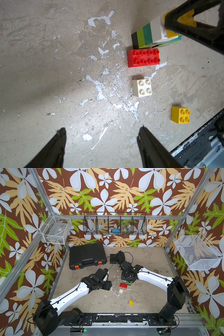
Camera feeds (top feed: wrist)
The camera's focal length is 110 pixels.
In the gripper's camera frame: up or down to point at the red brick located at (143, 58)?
up
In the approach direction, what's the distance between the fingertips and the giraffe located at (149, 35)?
12.4 cm
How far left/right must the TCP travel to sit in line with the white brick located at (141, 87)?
7.3 cm right
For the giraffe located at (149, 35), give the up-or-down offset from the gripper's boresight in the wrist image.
5.8 cm up
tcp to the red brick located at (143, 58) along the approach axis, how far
14.2 cm
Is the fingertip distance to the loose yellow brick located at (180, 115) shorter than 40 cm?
yep
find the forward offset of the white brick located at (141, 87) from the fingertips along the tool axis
11.4 cm
